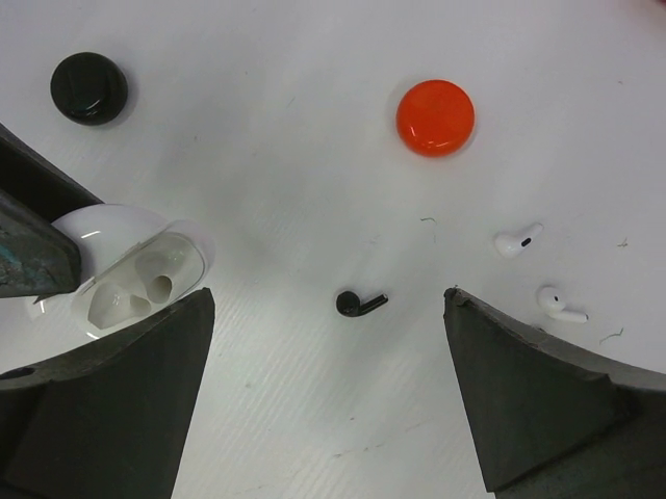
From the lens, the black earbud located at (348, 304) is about 25 centimetres away.
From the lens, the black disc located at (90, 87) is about 27 centimetres away.
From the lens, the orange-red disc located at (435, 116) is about 25 centimetres away.
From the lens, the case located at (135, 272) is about 11 centimetres away.
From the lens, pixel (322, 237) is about 27 centimetres away.
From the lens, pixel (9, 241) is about 9 centimetres away.
